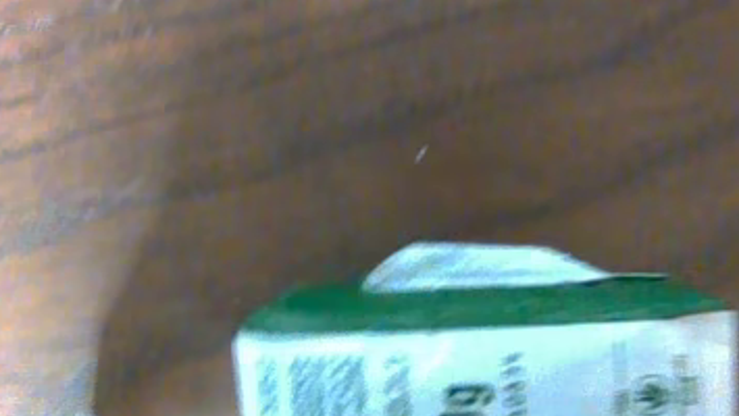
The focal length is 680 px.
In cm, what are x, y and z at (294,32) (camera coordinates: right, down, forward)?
(-1.1, -2.6, 10.2)

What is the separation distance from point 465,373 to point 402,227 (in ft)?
0.104

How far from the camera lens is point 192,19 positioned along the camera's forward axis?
10.4 centimetres

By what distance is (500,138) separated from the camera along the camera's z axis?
9.9 cm

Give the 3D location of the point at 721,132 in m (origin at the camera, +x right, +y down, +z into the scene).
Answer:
(0.049, -0.011, 0.095)

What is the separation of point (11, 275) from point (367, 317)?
0.064m

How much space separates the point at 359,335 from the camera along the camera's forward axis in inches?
2.95

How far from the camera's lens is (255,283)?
0.341 ft

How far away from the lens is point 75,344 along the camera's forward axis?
0.353ft

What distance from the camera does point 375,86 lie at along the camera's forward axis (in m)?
0.101

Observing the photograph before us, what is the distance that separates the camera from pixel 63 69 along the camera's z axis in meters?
0.106

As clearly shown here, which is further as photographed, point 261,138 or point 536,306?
point 261,138

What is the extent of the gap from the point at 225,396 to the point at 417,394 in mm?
43

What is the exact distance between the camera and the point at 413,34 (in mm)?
100

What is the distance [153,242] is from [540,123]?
0.062 metres

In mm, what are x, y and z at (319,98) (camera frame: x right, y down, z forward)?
(-8, -16, 102)

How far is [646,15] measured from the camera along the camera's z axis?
0.096m

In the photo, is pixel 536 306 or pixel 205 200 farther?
pixel 205 200

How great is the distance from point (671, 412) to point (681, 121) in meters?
0.043

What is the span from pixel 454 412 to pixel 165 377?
53 mm

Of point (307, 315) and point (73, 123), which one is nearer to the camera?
point (307, 315)
